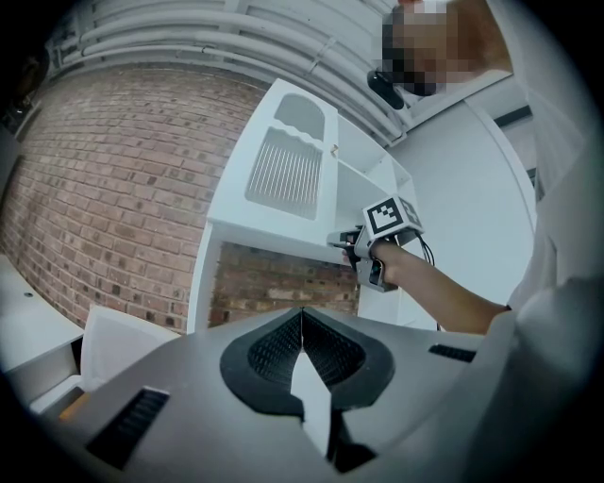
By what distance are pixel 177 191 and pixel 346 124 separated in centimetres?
82.6

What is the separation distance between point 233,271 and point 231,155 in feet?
1.394

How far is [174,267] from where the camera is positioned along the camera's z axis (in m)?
0.428

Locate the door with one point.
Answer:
[284, 171]

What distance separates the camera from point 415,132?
1050mm

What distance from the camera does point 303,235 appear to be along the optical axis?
326mm

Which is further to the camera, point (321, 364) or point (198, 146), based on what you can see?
point (198, 146)

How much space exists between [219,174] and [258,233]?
18.19 inches

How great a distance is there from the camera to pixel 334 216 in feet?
1.231

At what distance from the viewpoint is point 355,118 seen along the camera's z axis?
1077 mm

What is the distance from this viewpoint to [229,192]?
0.871 feet

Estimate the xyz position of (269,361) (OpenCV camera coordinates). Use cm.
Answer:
(-1.8, 7.1, 6.6)

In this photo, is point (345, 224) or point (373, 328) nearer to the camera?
point (373, 328)

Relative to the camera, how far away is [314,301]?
2.230 ft

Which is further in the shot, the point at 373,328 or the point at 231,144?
the point at 231,144

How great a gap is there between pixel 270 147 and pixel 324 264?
58.7 centimetres

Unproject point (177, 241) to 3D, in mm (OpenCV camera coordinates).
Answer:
(-472, 11, 448)

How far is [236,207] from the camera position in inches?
10.56
